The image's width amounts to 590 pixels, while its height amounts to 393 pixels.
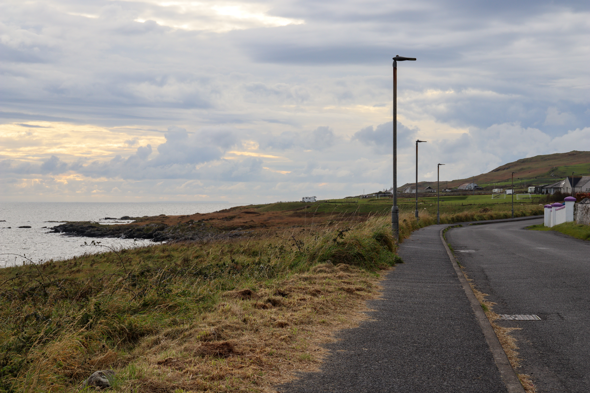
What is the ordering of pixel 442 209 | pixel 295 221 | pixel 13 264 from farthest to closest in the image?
pixel 442 209
pixel 295 221
pixel 13 264

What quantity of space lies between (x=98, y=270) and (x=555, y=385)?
19926mm

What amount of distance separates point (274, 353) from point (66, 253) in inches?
1421

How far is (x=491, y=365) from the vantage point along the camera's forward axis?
466cm

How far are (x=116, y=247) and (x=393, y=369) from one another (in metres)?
20.1

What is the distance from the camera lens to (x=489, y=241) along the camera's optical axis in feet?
77.2

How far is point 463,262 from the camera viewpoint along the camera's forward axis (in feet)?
48.3

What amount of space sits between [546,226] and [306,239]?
31.6 meters

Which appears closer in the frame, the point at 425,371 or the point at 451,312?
the point at 425,371

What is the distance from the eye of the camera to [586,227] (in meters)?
26.3

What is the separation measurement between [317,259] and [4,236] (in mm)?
55884

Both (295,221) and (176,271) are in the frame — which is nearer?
(176,271)

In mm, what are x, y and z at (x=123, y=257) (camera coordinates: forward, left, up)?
(23391, 9145, -3281)

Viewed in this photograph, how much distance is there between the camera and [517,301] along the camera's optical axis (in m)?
8.38

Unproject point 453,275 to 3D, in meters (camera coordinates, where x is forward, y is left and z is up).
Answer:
(11.10, -4.01, -2.01)

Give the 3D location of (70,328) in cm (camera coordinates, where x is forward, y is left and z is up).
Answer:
(543, 278, -163)

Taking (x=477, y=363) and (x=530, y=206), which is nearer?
(x=477, y=363)

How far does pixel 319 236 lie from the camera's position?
42.0ft

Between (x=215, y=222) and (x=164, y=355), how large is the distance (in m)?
61.1

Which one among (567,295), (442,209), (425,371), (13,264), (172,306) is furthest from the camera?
(442,209)

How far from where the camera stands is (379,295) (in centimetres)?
841

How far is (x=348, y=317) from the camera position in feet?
21.9

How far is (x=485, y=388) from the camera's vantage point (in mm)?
4066
